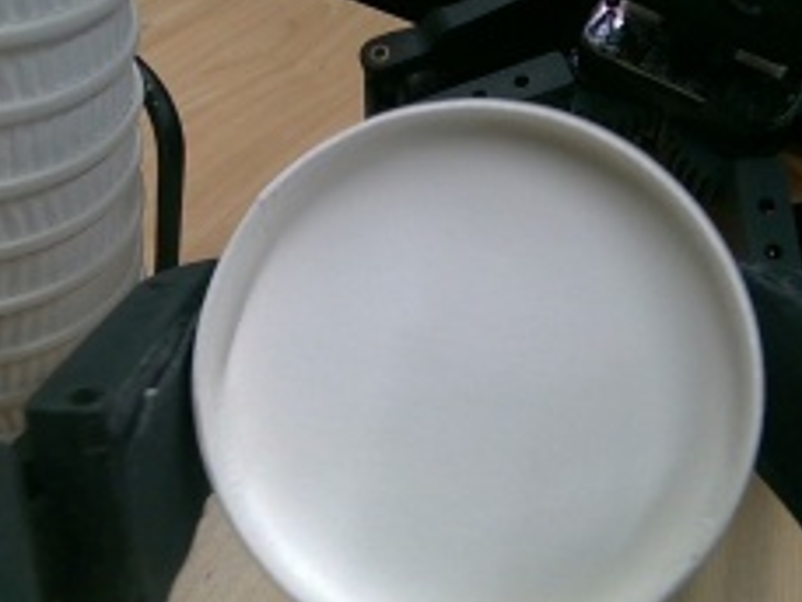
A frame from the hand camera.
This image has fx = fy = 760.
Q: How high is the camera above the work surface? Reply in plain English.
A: It's 8.9 inches up.
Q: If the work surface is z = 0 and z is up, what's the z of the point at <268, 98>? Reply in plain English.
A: It's 0.0 inches up.
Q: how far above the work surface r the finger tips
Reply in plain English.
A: I'd estimate 5.9 inches.
